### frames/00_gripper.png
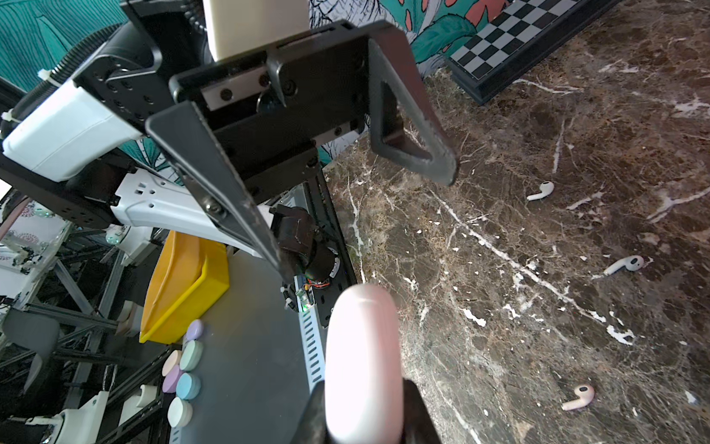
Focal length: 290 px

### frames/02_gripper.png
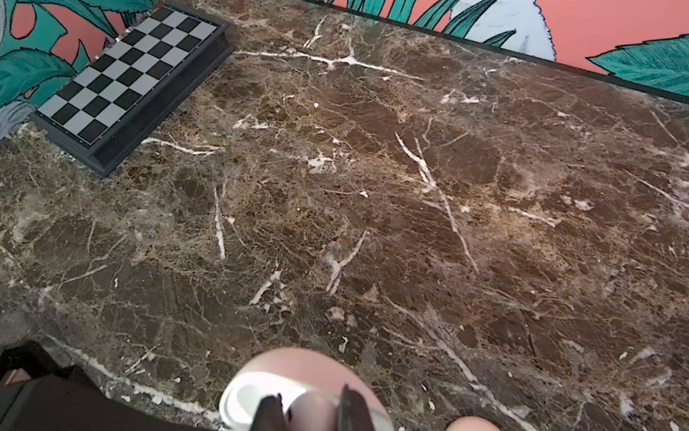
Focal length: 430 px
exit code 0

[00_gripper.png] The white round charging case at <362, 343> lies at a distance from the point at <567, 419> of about 31.2 centimetres.
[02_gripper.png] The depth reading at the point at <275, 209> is 45.1 centimetres.
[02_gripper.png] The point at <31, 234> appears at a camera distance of 44.8 centimetres.
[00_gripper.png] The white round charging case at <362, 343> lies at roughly 7.3 centimetres from the camera.
